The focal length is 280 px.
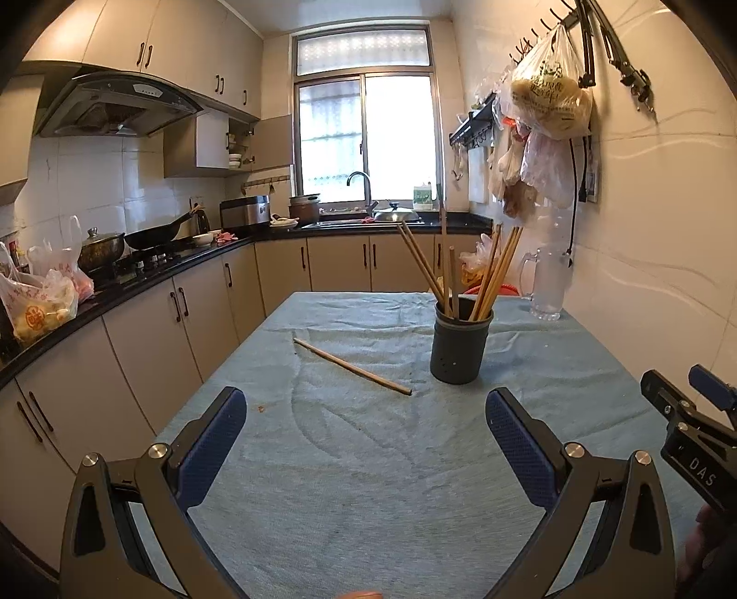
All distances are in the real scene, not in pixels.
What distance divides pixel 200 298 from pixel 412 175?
1717mm

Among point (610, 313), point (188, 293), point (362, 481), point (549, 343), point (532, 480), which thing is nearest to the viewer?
point (532, 480)

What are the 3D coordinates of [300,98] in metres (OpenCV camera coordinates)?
(-0.561, -1.754, 1.863)

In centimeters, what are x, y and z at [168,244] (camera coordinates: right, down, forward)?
(-103.0, -32.3, 118.4)

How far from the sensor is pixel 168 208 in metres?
1.43

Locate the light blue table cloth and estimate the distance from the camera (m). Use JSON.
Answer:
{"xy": [369, 461], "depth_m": 0.261}

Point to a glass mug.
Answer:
(548, 288)

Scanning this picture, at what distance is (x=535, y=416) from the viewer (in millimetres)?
293

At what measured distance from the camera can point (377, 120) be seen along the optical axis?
6.145 ft

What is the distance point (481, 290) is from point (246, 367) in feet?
1.23

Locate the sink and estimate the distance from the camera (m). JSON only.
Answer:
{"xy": [364, 221], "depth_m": 1.637}

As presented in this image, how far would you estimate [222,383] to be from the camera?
0.38 m

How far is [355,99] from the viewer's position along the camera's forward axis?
6.064ft

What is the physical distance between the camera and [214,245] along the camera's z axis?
1.37 m

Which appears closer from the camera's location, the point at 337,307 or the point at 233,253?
the point at 337,307

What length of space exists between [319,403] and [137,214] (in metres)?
1.64

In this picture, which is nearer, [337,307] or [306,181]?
[337,307]

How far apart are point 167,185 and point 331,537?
6.579 feet

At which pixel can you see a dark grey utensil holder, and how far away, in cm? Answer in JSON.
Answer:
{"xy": [462, 343], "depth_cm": 34.9}

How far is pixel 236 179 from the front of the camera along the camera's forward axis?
2.00m

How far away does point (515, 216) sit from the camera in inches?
42.36
